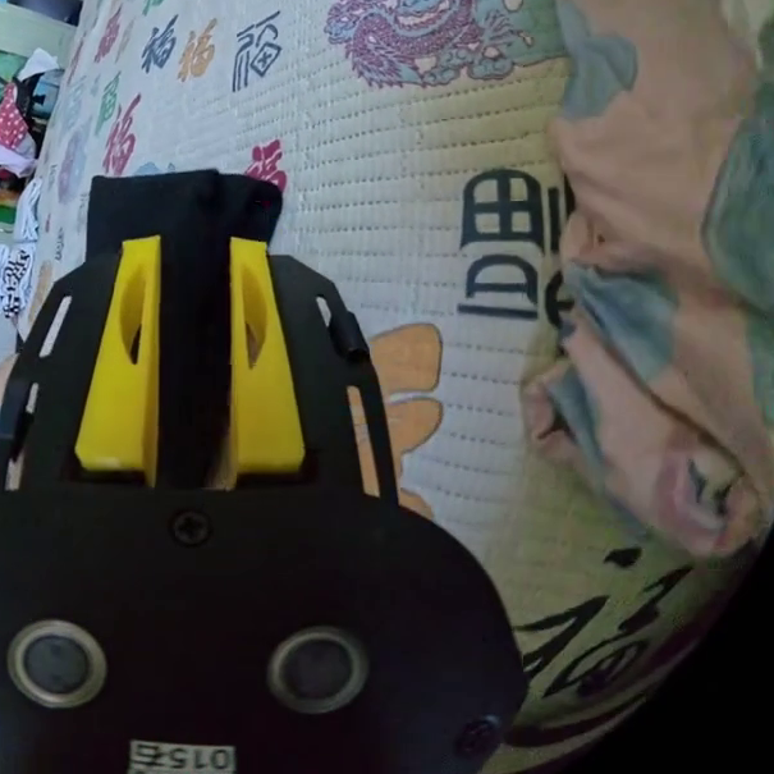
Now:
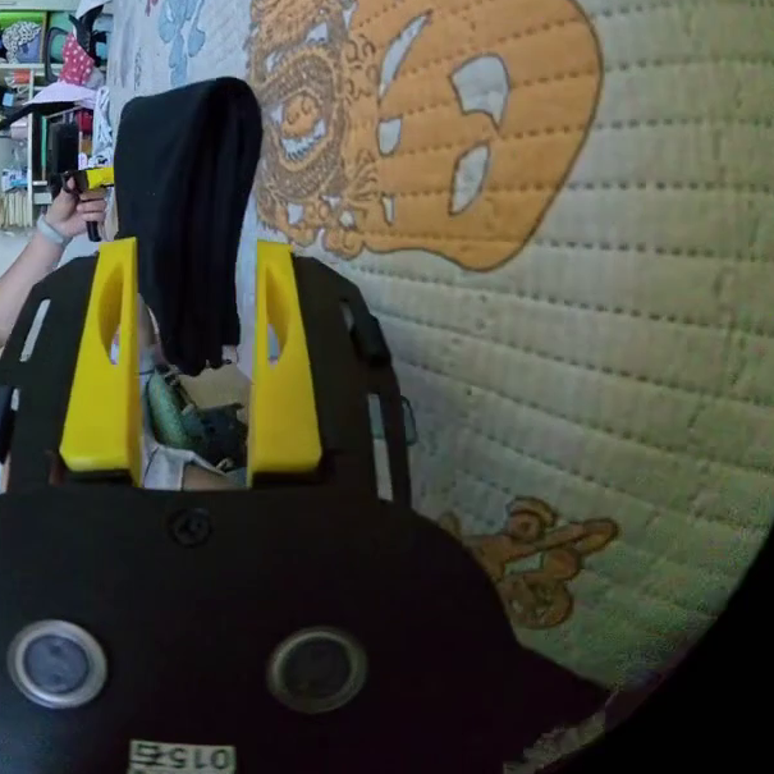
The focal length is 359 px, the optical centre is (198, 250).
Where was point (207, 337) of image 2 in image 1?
moved
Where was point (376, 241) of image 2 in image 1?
hidden
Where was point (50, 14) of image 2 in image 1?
out of view
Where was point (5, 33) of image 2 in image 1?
out of view
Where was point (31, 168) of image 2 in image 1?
out of view
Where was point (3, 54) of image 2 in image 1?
out of view
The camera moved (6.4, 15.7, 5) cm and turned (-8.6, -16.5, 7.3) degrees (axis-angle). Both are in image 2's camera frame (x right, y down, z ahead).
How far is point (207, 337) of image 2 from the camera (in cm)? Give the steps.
Same point in image 1: it moved, so can't triangulate
Estimated depth ≈ 22.2 cm
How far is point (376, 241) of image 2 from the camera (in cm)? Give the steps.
Same point in image 1: hidden, so can't triangulate
Estimated depth ≈ 11.7 cm
